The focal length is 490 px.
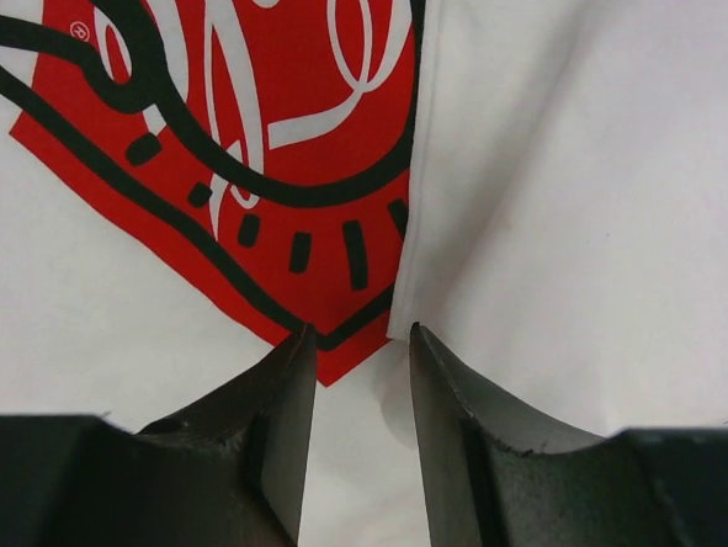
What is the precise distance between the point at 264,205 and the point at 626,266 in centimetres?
12.5

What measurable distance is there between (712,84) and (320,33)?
0.374ft

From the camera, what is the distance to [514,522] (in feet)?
0.172

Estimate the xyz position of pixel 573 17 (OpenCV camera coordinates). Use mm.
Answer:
(57, -70, 131)

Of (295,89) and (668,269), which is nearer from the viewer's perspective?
(295,89)

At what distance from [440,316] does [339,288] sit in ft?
0.123

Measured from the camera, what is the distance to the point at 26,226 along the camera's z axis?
0.511 feet

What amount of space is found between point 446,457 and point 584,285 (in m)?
0.118

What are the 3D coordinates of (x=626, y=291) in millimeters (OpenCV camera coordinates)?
(94, 6, 172)

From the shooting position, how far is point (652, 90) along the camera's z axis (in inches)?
5.51

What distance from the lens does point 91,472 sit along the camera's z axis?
0.033 metres

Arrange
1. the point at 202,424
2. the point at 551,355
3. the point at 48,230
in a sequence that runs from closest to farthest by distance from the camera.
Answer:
the point at 202,424 → the point at 48,230 → the point at 551,355

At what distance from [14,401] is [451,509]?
0.193 meters

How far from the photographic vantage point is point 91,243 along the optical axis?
15.9cm

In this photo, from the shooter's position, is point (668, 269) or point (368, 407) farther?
point (368, 407)

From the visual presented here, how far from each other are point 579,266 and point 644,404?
7.6 centimetres

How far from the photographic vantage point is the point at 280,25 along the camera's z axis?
0.130 meters

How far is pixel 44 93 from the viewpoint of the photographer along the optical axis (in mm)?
137

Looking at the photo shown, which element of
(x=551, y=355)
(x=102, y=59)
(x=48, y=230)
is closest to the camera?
(x=102, y=59)

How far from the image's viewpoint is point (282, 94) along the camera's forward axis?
0.139 metres

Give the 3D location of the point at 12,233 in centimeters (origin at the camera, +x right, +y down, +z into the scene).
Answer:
(-11.5, -1.3, 15.7)

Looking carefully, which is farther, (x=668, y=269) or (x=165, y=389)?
(x=165, y=389)

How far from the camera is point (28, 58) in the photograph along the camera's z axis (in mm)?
133
